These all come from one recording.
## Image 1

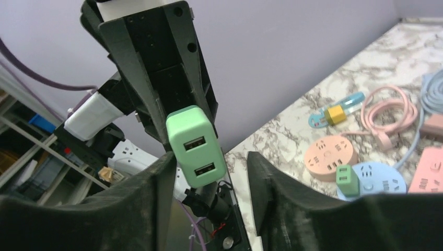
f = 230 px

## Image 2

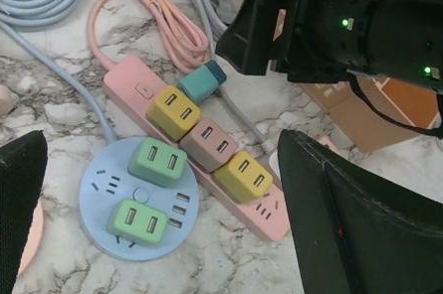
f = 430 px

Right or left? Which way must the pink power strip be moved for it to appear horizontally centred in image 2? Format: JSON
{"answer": "right"}
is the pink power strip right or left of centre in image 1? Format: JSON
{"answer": "right"}
